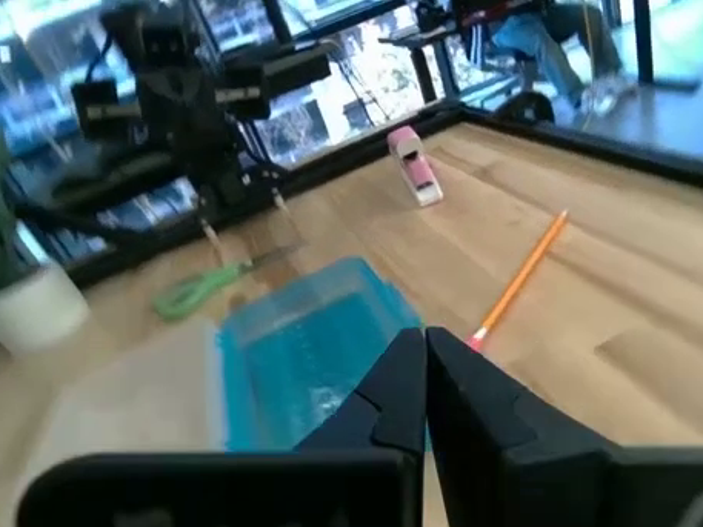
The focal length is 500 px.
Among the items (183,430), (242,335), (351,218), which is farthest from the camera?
(351,218)

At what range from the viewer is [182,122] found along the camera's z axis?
52.4 centimetres

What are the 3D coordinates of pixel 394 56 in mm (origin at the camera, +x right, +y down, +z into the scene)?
(301, -1444, 3441)

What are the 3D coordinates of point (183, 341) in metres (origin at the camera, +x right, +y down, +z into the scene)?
(-0.146, 0.069, 0.444)

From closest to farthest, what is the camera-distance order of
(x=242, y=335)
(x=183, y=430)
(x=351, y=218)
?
(x=183, y=430) < (x=242, y=335) < (x=351, y=218)

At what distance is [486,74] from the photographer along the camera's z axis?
3.302 meters

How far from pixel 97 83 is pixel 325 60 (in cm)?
70.2

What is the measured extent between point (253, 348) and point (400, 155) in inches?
10.68

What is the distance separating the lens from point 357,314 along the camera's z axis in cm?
43.3

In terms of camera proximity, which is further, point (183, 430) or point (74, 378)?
point (74, 378)

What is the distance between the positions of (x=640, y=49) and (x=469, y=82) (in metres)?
1.195

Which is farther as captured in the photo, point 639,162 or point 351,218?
point 351,218

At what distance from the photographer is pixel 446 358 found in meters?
0.086

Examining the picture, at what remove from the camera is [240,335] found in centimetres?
44.6

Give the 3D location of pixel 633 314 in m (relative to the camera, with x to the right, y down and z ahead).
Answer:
(0.189, 0.034, 0.322)

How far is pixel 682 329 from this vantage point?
296 millimetres

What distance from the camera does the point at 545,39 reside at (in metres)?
3.118

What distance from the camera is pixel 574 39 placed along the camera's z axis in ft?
10.320

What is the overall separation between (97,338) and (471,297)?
1.415 ft

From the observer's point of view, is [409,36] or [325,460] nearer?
[325,460]

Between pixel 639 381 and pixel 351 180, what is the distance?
532 millimetres

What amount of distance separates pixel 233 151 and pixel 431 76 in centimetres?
257.4

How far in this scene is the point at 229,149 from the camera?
699 mm
